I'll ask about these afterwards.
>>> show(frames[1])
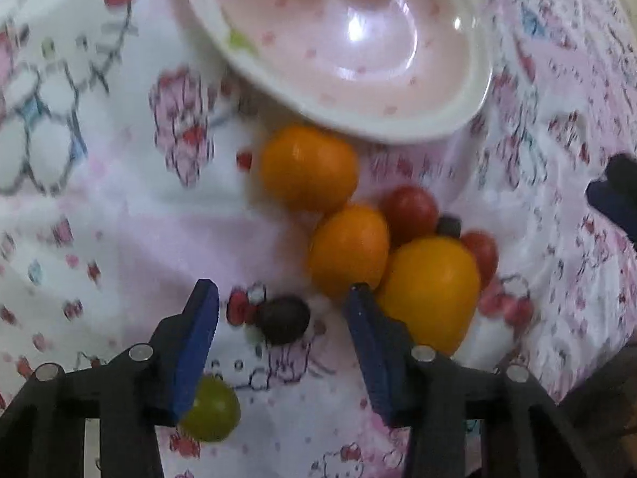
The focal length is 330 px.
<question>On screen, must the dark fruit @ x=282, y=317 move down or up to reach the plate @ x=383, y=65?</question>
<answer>up</answer>
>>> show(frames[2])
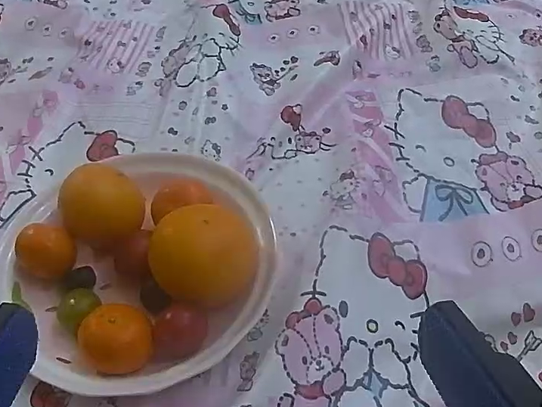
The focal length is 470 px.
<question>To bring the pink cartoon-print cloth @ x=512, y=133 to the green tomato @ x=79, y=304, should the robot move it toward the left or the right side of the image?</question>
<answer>left</answer>
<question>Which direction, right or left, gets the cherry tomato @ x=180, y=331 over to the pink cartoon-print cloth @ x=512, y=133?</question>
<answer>right</answer>
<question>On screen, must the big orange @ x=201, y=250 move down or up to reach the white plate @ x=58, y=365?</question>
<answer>down</answer>
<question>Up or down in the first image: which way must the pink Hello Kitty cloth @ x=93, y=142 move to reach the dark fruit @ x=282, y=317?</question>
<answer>down</answer>
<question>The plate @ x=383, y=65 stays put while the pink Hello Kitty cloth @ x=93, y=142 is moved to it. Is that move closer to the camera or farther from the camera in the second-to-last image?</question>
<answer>farther</answer>
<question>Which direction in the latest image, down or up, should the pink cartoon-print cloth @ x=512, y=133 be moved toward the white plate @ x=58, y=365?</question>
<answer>down</answer>
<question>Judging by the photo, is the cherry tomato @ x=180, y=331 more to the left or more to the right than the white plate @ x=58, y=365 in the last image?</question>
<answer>right</answer>
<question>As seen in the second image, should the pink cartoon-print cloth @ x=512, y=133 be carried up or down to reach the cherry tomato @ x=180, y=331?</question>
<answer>down</answer>
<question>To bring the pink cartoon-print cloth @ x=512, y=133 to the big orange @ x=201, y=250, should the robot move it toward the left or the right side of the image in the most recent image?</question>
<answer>left</answer>
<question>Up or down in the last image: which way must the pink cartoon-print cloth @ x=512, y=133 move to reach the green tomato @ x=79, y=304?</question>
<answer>down</answer>
